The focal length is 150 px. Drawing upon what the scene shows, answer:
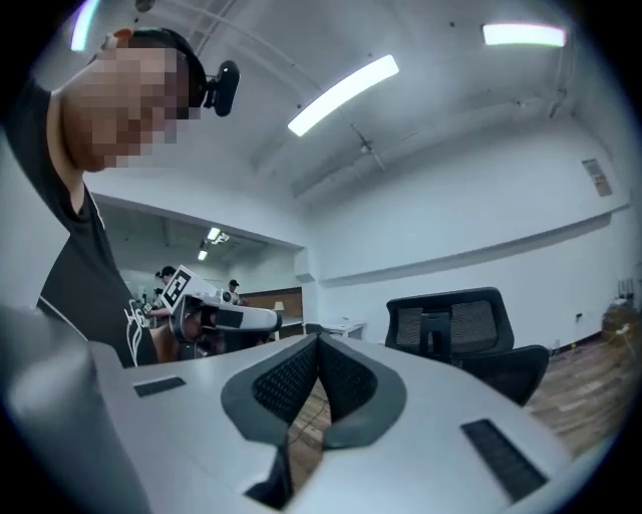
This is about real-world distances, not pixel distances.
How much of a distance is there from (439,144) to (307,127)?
1885 mm

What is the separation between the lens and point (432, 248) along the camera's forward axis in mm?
1574

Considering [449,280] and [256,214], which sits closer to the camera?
[449,280]

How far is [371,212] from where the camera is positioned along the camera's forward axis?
85.74 inches

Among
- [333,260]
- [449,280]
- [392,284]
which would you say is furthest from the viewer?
[333,260]

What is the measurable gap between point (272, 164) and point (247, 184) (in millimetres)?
568

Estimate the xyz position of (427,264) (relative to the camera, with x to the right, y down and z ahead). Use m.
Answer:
(1.323, 0.092, 1.663)

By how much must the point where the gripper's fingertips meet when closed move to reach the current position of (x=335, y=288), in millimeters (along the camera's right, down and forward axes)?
(248, 489, 2456)

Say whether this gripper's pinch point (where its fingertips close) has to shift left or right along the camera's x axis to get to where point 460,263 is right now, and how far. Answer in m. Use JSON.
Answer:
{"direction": "right", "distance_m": 1.630}

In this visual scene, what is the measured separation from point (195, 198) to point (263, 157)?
1263 millimetres

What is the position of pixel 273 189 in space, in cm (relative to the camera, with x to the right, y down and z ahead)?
(-84.9, -119.7, 247.5)

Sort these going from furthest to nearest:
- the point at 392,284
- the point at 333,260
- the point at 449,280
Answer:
the point at 333,260 → the point at 392,284 → the point at 449,280

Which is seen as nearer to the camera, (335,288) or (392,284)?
(392,284)

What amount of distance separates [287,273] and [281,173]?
207.7 centimetres

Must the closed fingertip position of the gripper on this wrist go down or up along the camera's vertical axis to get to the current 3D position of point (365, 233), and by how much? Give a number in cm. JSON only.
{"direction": "up", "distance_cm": 40.8}

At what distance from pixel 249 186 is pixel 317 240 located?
1.50 metres

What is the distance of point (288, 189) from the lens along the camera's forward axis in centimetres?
274.1

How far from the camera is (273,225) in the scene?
2336mm

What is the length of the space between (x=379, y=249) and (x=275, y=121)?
2336 millimetres

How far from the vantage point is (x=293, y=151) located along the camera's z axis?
207.8 cm

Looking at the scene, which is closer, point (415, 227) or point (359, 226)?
point (415, 227)

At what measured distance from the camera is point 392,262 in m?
1.89

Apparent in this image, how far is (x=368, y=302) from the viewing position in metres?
2.15

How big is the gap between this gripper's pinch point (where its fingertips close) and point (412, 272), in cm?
205.7

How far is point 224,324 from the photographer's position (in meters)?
0.16

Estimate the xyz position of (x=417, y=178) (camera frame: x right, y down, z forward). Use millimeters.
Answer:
(1334, -1095, 1757)

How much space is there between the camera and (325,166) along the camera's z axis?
234.4cm
